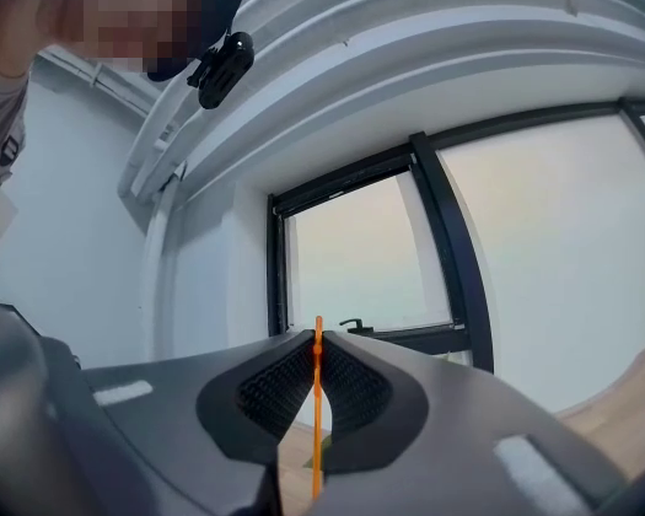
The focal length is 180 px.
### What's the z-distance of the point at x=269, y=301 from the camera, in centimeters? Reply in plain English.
The depth of the point at x=269, y=301 is 92.6 centimeters.

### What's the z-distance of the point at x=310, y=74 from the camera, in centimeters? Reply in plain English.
The depth of the point at x=310, y=74 is 60.1 centimeters.

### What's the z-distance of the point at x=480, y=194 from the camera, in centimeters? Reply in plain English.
The depth of the point at x=480, y=194 is 59.9 centimeters.

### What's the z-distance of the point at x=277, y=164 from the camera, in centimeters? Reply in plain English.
The depth of the point at x=277, y=164 is 83.7 centimeters.

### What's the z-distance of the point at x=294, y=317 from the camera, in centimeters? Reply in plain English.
The depth of the point at x=294, y=317 is 92.5 centimeters.

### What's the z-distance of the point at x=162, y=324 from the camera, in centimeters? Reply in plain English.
The depth of the point at x=162, y=324 is 103.5 centimeters.

